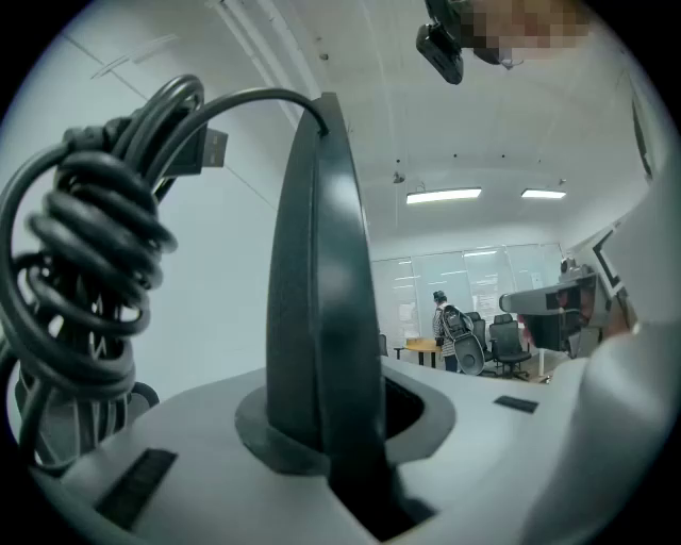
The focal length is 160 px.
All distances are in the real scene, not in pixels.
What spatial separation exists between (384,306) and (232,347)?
9.850 feet

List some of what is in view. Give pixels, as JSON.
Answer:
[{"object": "keyboard", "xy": [320, 288]}]

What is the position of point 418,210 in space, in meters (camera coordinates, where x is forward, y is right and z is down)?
(3.453, 1.880, -1.501)

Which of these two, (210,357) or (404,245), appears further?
(404,245)

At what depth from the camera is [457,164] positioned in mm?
2437

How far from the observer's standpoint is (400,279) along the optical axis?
3339 mm

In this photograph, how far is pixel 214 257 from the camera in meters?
0.738

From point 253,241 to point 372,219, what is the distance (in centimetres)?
323.6

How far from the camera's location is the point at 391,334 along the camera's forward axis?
3.121 meters

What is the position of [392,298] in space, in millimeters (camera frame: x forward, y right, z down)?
(3299, 1116, 543)

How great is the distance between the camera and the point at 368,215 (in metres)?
3.820

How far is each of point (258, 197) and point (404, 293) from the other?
10.211 feet

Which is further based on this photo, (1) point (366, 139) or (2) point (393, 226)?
(2) point (393, 226)

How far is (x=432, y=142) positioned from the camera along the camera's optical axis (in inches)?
84.76

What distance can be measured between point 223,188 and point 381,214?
11.496 ft

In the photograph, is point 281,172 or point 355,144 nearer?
point 281,172

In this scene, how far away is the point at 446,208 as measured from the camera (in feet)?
10.698

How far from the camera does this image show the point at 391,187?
3.084 m
